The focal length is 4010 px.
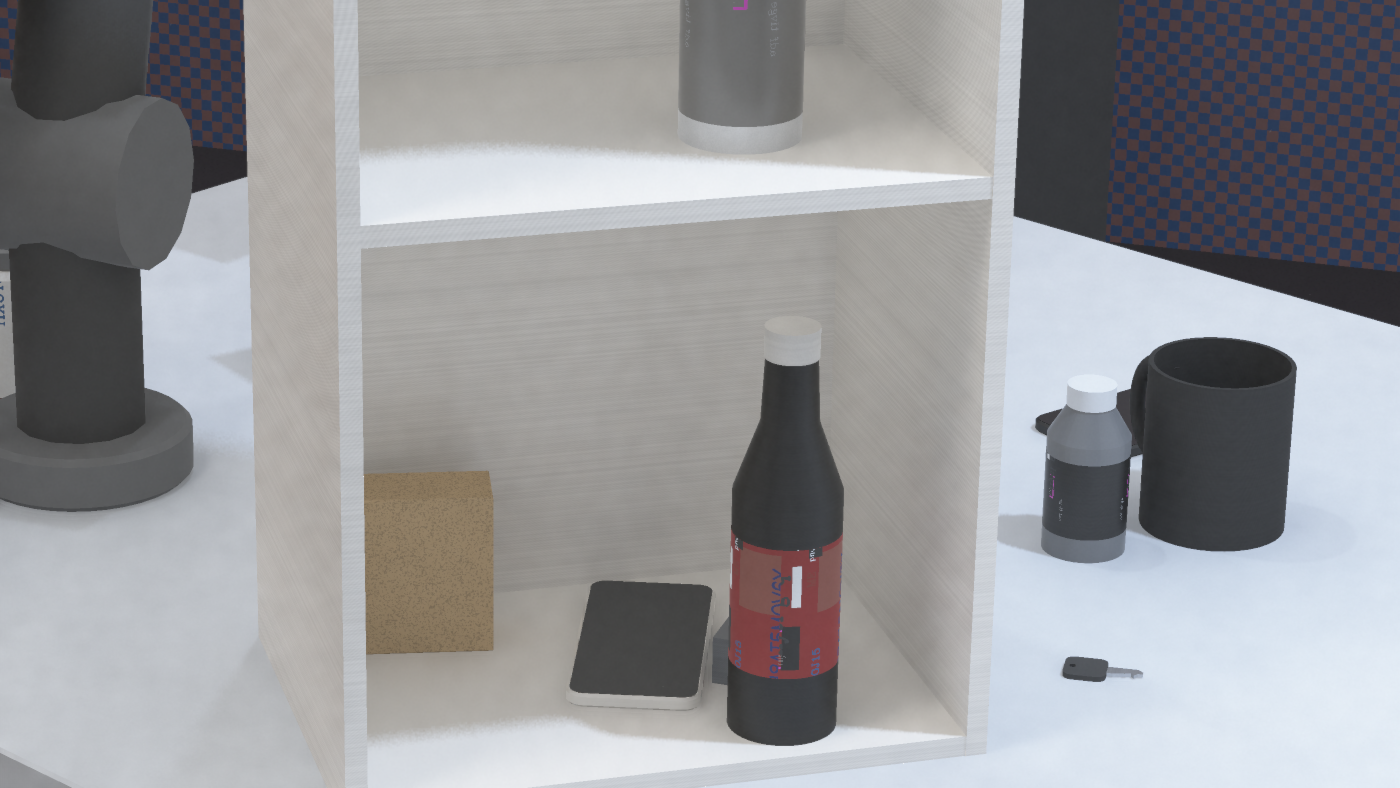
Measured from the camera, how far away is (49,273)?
2.443 metres

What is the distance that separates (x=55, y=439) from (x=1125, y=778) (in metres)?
0.727

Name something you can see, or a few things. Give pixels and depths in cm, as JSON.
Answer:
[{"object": "box", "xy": [428, 562], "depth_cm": 224.5}, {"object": "mug", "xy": [1214, 442], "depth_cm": 242.3}]

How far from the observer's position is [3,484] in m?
2.476

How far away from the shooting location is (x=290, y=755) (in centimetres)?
217.0

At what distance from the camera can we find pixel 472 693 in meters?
2.218

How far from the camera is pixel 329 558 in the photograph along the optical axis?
6.786 ft

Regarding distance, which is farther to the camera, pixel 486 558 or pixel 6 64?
pixel 6 64

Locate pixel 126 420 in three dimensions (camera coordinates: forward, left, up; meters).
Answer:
(2.494, 0.356, -0.016)

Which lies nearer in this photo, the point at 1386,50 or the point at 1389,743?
the point at 1389,743

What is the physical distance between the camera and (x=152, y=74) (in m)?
5.560

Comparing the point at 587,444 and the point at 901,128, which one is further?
the point at 587,444

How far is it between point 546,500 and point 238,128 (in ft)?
10.822

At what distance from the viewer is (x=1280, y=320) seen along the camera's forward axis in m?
2.829

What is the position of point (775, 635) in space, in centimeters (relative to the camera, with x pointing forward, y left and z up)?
(214.2, -4.0, -12.9)

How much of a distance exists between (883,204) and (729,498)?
0.360m

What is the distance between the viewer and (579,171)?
6.754 ft

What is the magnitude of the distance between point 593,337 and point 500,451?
0.085 m
